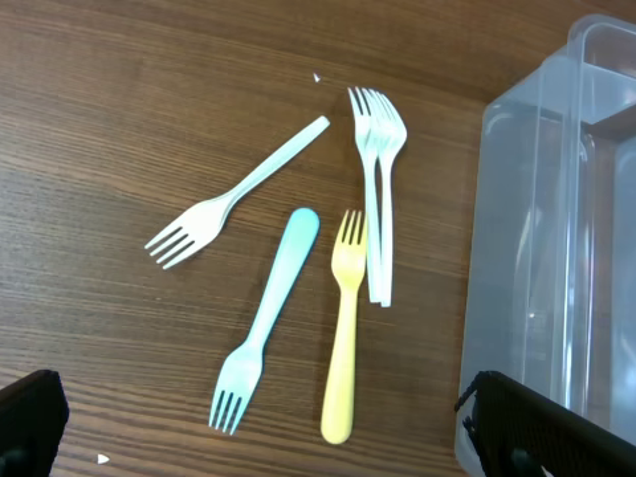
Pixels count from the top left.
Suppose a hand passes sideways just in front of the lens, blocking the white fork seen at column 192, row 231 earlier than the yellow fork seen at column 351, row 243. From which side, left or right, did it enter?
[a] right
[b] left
[b] left
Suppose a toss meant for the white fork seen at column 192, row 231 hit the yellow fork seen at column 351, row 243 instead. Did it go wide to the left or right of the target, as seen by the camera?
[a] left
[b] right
[b] right
